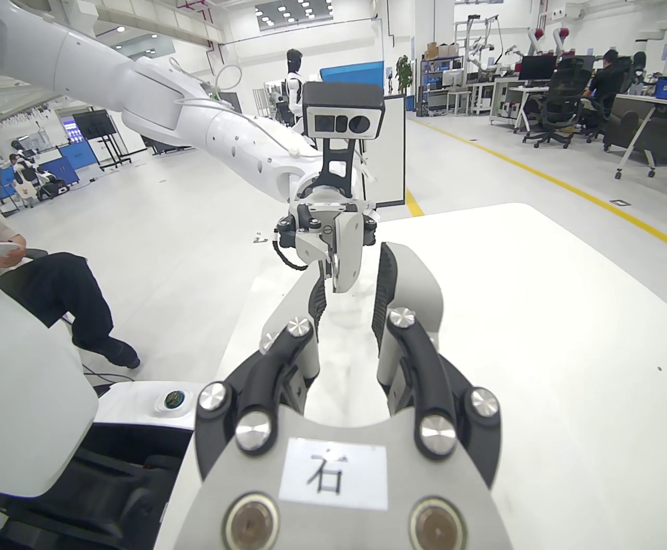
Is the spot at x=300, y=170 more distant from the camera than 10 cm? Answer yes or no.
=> yes
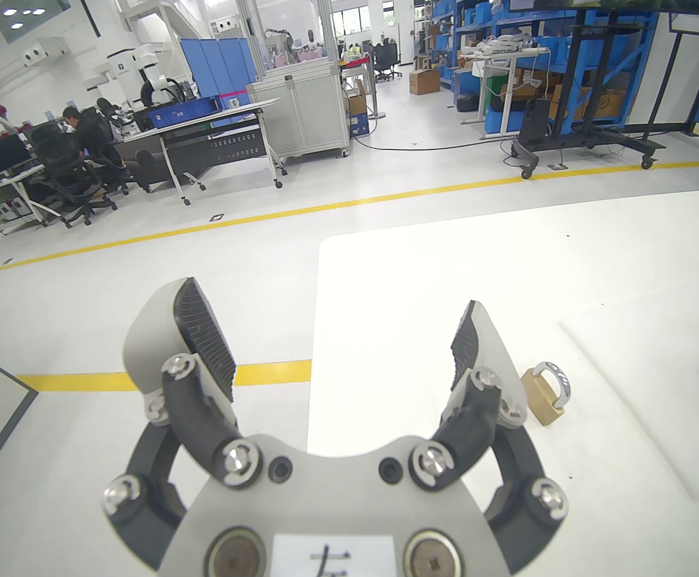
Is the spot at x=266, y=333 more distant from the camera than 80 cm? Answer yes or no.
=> yes
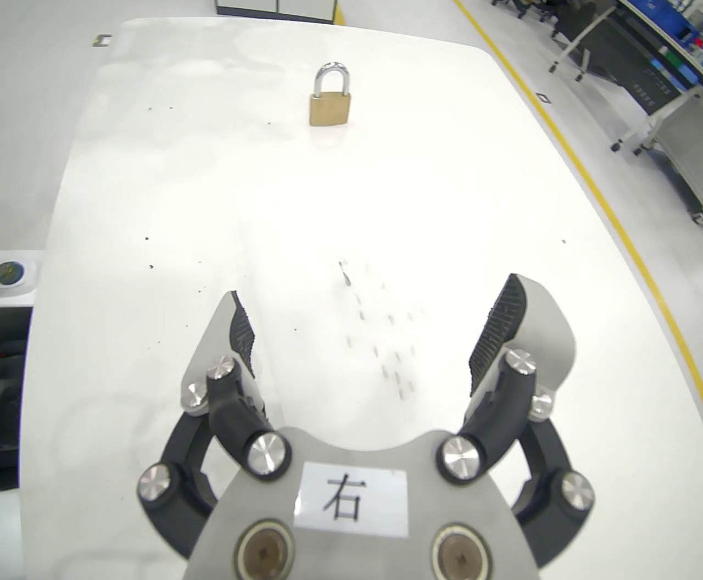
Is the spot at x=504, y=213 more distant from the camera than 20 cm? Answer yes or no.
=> yes
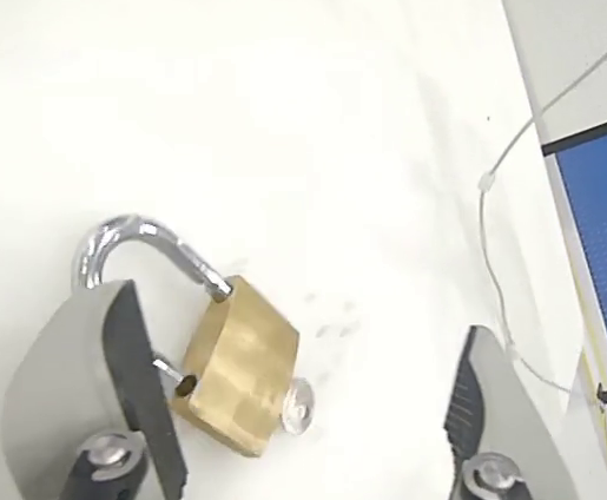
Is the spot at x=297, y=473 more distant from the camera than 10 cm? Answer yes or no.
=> yes
